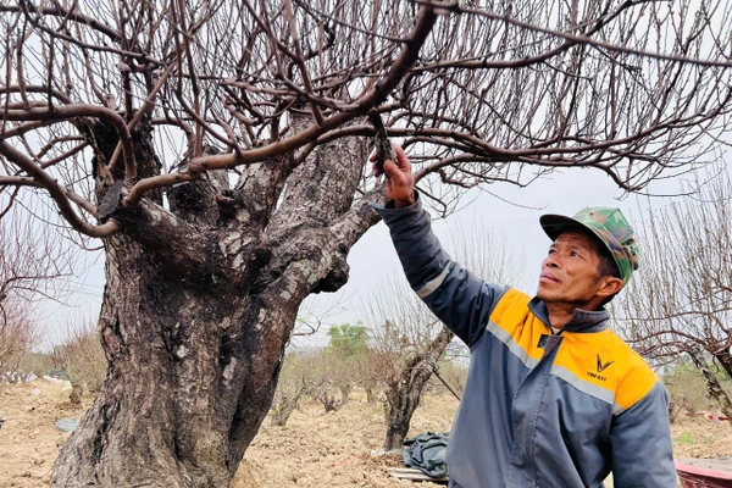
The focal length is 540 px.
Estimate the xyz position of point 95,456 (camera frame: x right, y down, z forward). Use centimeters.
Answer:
(-110, 87, 221)

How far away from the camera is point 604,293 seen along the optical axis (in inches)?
70.2

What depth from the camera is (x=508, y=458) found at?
63.8 inches

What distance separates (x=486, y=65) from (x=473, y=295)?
81 centimetres

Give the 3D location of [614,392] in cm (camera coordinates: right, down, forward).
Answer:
(73, 44, 160)

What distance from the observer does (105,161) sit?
2.29 metres

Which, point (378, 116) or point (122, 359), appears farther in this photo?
point (122, 359)

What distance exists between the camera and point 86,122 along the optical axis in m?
2.21

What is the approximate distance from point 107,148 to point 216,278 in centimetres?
71

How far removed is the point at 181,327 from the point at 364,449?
22.2 ft

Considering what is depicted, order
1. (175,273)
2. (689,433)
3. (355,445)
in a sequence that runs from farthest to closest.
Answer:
(689,433), (355,445), (175,273)

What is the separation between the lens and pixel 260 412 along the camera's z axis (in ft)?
8.55

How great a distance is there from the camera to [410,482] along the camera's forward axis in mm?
5828

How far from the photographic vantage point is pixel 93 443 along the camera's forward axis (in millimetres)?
2234

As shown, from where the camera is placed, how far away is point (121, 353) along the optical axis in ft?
7.55

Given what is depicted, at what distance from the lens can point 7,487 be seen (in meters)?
4.92

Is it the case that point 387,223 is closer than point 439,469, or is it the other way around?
point 387,223

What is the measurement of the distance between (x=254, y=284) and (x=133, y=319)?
569 mm

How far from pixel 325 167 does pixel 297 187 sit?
0.68ft

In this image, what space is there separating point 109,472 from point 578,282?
74.4 inches

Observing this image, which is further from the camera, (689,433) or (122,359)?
(689,433)

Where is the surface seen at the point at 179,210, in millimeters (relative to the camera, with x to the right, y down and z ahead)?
(-879, -158, 2564)

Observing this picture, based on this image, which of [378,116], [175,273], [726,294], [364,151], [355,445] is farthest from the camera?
[355,445]
